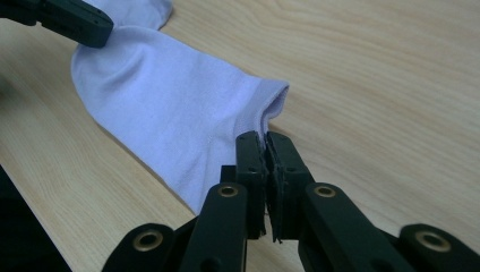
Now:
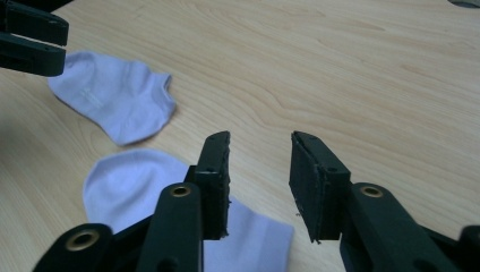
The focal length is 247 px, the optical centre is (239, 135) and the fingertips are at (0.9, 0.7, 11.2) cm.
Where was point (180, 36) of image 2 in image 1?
out of view
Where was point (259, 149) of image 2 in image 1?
[254, 46]
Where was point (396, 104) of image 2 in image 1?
[402, 5]
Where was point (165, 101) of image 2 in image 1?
[162, 1]
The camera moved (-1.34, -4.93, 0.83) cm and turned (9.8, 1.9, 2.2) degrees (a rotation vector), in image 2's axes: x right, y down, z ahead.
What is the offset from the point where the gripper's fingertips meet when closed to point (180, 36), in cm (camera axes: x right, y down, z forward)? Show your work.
In image 1: out of view, so can't triangulate
Depth by eye ≈ 32.3 cm
Right of the camera = (x - centre x) × depth / focal length = (180 - 239) × 32.3 / 247 = -7.7 cm
Down from the camera = (y - centre y) × depth / focal length = (36 - 135) × 32.3 / 247 = -12.9 cm
From the fingertips = (right, down, depth) - fingertips = (-7.7, -12.9, 32.3) - (0.9, 0.7, 11.2) = (-8.6, -13.6, 21.1) cm
Is that point where the fingertips would close? no
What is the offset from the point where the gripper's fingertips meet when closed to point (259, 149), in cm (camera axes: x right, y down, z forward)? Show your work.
In image 1: (254, 46)
Lens distortion: small
Corrected for the turn = (254, 46) rotated by (-9.8, -1.9, -2.2) degrees = (243, 91)
Parallax in y = 91 - 149 = -58 px
Pixels from centre = 91 - 135 = -44 px
Depth = (focal length × move down - pixels from centre × move ahead) / parallax = (247 × (-4.93) - (-44) × 0.83) / (-58) = (-1217.71 - (-36.52)) / (-58) = -1181.19 / (-58) = 20.4 cm
Right of the camera = (x - centre x) × depth / focal length = (259 - 239) × 20.4 / 247 = 1.7 cm
Down from the camera = (y - centre y) × depth / focal length = (149 - 135) × 20.4 / 247 = 1.2 cm
From the fingertips = (right, down, depth) - fingertips = (1.7, 1.2, 20.4) - (0.9, 0.7, 11.2) = (0.8, 0.5, 9.2) cm
Is that point where the fingertips would close? no
